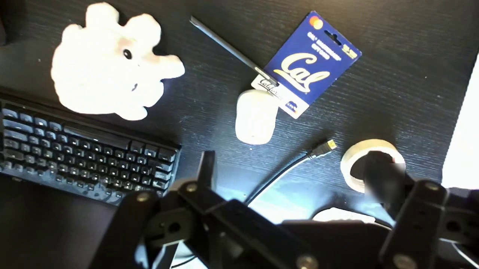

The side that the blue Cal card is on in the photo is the right.
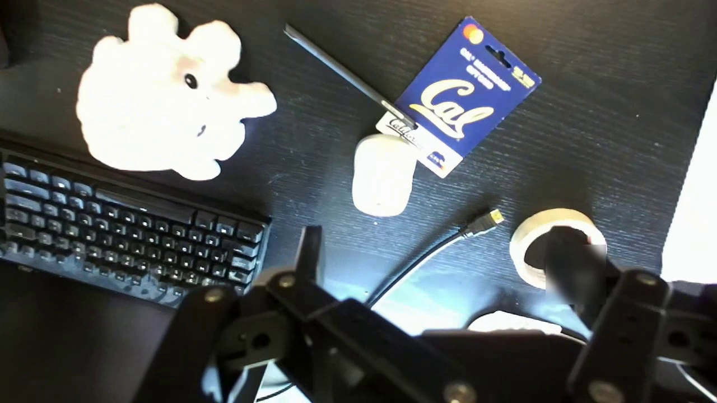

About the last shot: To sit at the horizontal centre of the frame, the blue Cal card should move left.
